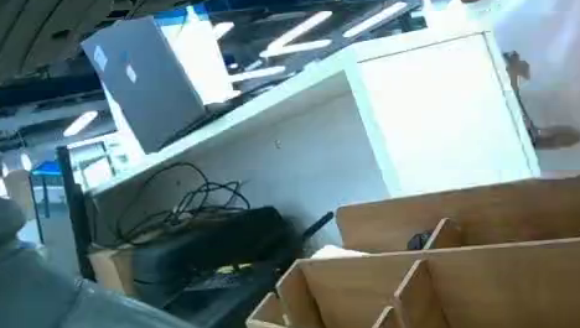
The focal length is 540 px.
Which sits further from the lens, the spot at pixel (452, 206) or the box @ (540, 292)? Answer in a sentence.

It's the spot at pixel (452, 206).

the depth at the spot at pixel (315, 243) (cm)? Tell me briefly.

Estimated at 84.3 centimeters.

dist the box @ (540, 292) to the spot at pixel (450, 290) (cm)? Tell me briefly.

4.1 centimeters or so.

How much deeper does the spot at pixel (248, 103) sit in the image than the spot at pixel (382, 234) (cm)? Tell me briefly.

Close to 29.6 centimeters.

What's the camera's distance to the spot at pixel (500, 201) (cm)? Tell me briefly.

Estimated at 21.8 centimeters.

